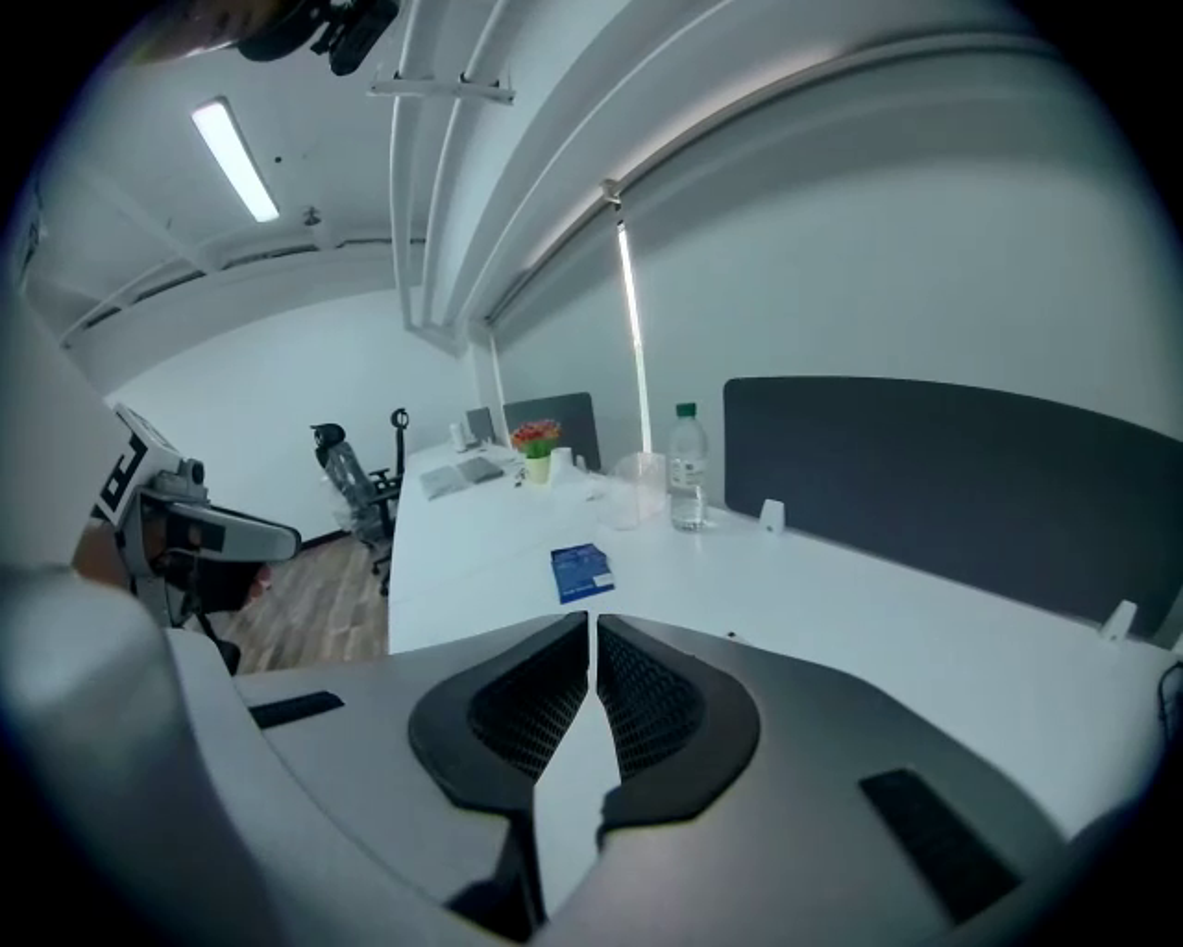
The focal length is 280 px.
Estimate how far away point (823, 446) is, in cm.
32.4
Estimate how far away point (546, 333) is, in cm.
146.9
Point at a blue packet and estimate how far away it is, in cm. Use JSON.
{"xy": [583, 572], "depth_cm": 40.4}
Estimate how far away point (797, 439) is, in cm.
35.3
